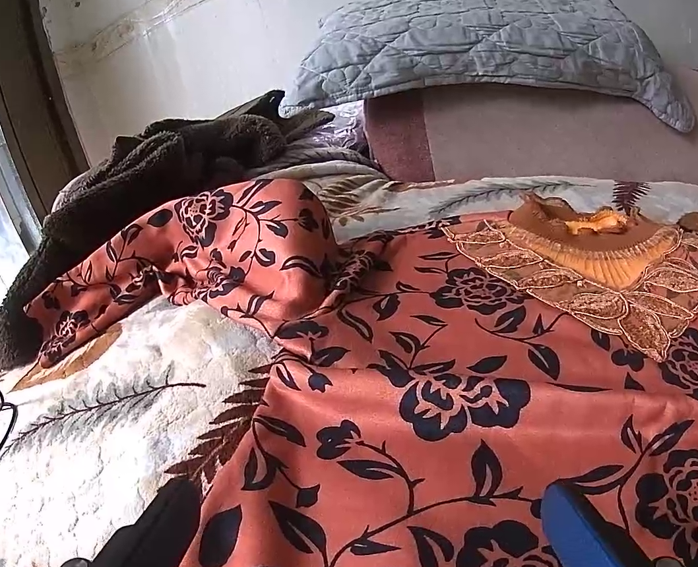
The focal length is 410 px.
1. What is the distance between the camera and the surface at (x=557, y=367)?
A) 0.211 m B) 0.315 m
A
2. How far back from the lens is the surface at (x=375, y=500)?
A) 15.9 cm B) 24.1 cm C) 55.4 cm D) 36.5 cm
A
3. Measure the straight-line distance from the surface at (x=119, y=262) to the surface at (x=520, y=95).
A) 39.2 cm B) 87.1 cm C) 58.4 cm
C
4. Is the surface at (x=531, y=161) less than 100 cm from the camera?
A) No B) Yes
B
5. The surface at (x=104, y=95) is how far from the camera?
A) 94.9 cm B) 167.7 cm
A
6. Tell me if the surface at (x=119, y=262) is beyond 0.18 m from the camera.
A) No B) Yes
B
